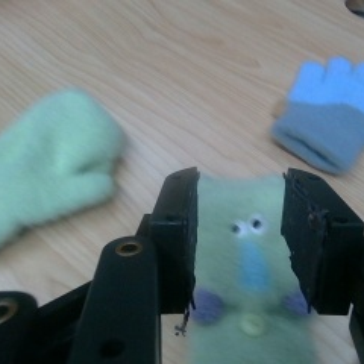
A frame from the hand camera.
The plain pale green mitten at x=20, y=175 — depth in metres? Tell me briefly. Depth: 0.188 metres.
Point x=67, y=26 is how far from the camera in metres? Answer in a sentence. I'd say 0.301 metres.
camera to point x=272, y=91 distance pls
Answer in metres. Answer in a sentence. Point x=272, y=91 sits about 0.258 metres away.
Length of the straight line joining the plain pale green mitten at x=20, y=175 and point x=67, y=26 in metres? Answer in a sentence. That's roughly 0.176 metres.
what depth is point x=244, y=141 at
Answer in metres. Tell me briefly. Roughly 0.230 metres from the viewpoint.
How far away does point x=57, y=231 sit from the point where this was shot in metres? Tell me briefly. Estimated at 0.194 metres.
